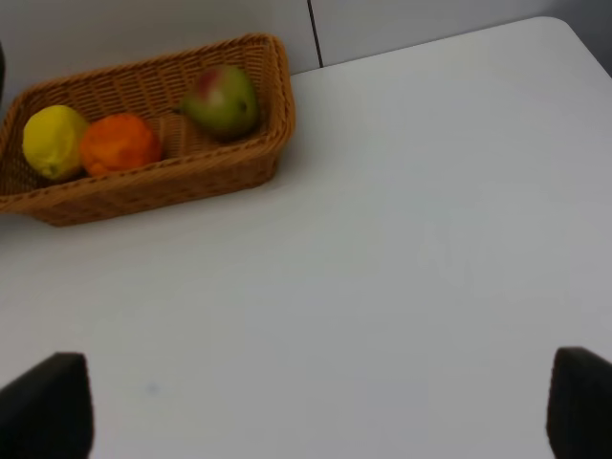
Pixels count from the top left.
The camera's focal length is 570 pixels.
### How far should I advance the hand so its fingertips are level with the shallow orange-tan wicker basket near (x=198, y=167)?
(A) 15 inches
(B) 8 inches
A

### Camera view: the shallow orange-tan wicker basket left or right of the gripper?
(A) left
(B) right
A

